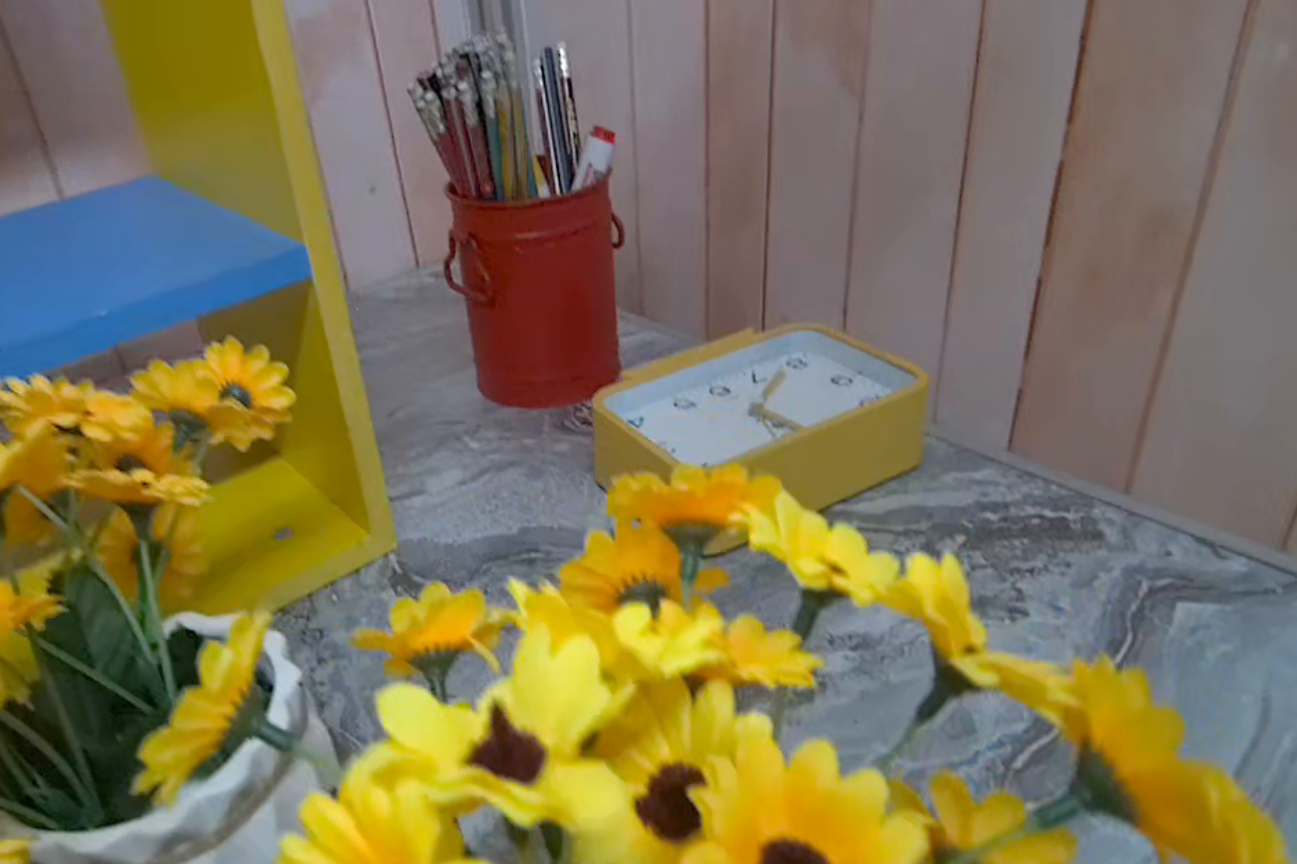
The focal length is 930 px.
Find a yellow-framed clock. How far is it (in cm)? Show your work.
Position in the image: (795, 402)
Opposite edges: (607, 390), (925, 429)
Apparent size = √((925 − 607)² + (429 − 390)²) = 320 px
Physical size ≈ 15.1 cm
Depth = focal length × physical size ÷ apparent size = 930 × 15.1 ÷ 320 = 43.9 cm
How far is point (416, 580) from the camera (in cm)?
41.4
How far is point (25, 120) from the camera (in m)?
0.594
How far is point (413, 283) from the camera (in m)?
0.723
